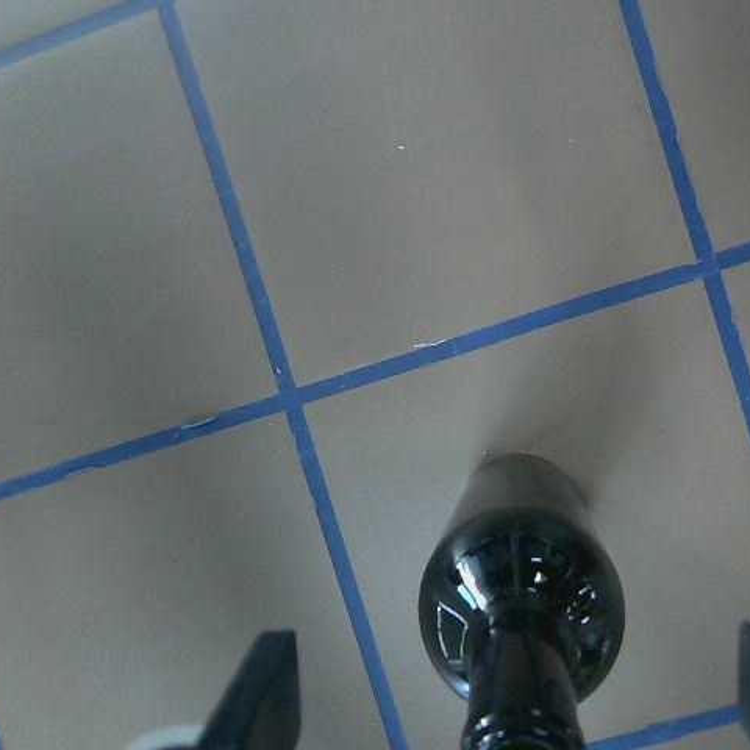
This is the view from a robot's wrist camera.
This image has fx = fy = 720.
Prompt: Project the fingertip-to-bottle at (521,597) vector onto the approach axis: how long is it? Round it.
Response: Approximately 7 centimetres.

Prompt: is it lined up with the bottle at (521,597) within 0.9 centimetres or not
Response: nope

